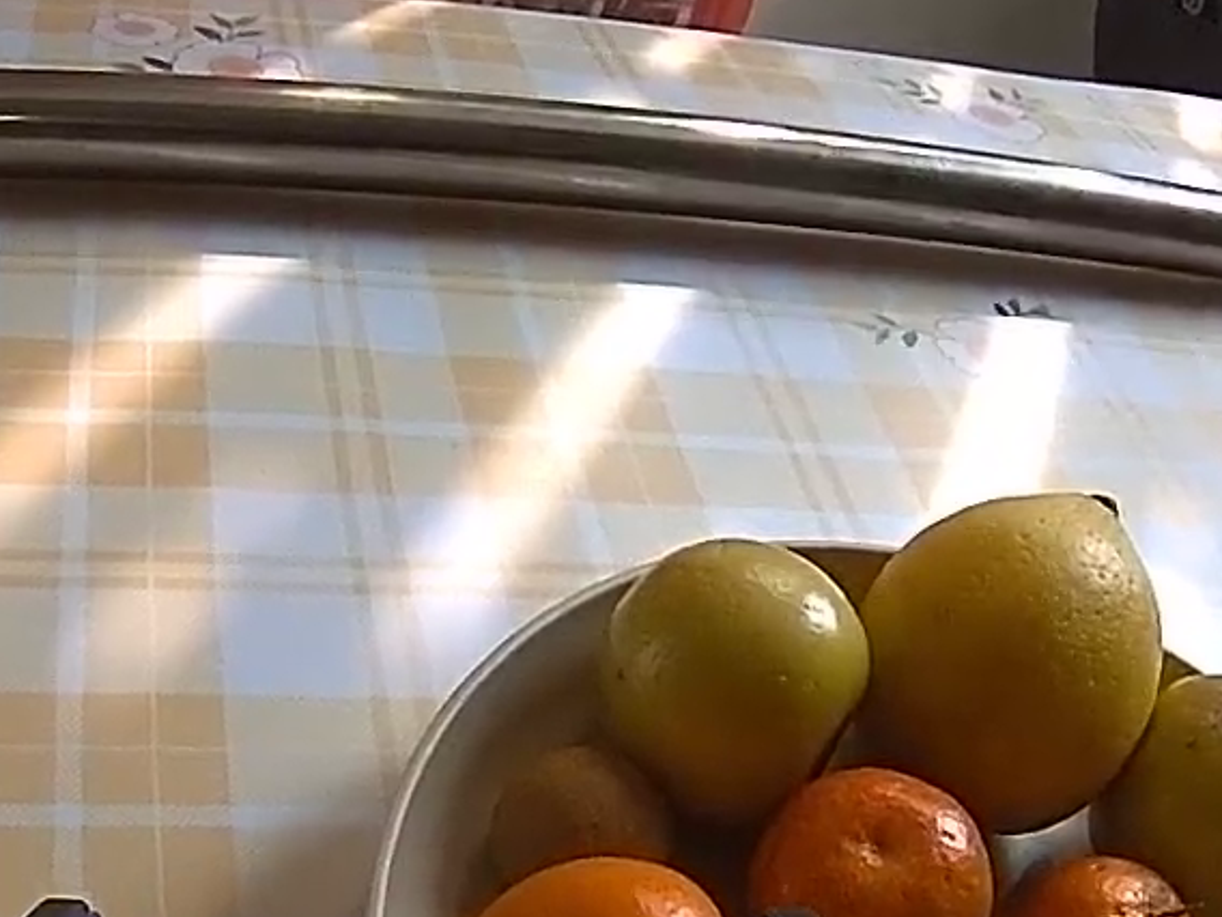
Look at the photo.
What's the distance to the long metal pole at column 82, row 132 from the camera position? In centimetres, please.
Approximately 38.1 cm
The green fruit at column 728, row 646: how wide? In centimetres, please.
Approximately 4.0 cm
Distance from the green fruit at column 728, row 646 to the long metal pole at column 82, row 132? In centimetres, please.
Approximately 22.0 cm
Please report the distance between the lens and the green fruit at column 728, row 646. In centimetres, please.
Approximately 24.8 cm
